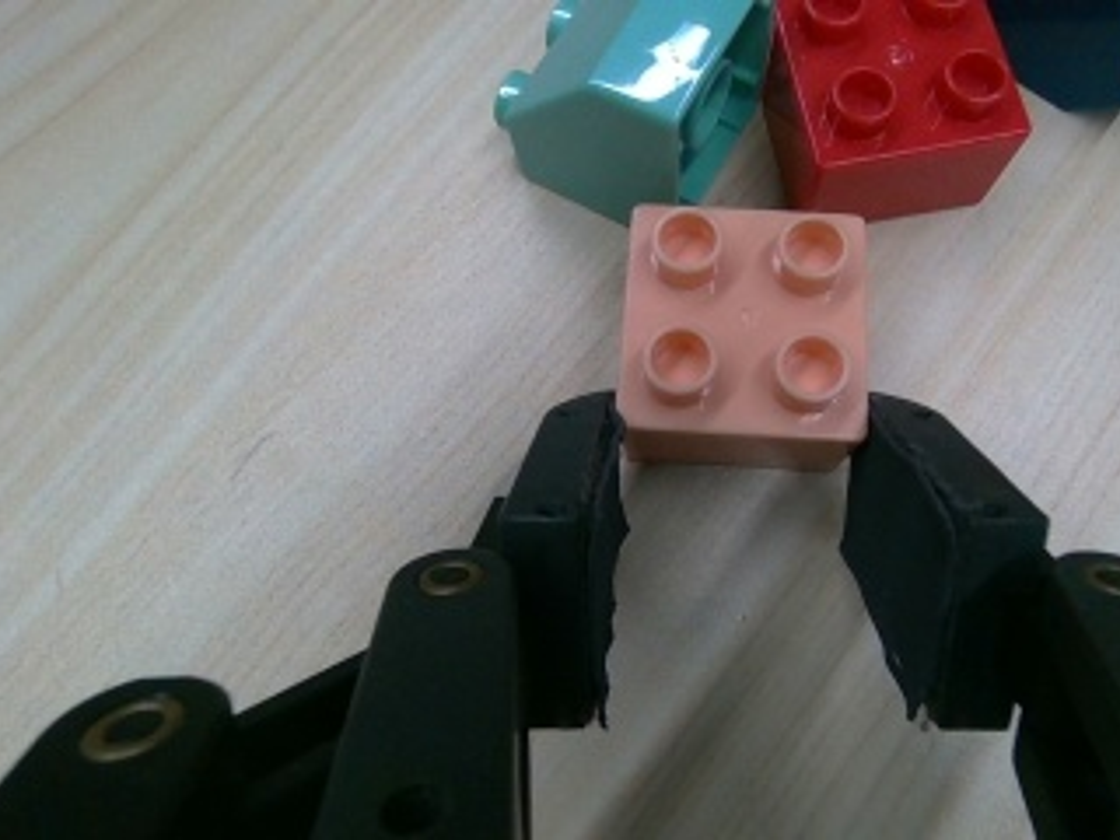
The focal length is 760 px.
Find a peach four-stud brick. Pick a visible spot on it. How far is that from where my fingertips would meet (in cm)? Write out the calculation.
Where the fingertips would meet: at (740, 463), depth ≈ 11.2 cm
Peach four-stud brick: at (743, 337), depth ≈ 8.5 cm
Ahead = object depth - fingertip depth = 8.5 - 11.2 = -2.7 cm
Right of the fingertips ≈ -0.2 cm
Down from the fingertips ≈ -1.6 cm
Distance = sqrt(ahead^2 + right^2 + down^2) = sqrt((-2.7)^2 + (-0.2)^2 + (-1.6)^2) = 3.1 cm
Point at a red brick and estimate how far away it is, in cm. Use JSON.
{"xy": [894, 96], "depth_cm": 10.3}
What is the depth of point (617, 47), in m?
0.095
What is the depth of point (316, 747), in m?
0.067
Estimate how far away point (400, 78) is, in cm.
13.2
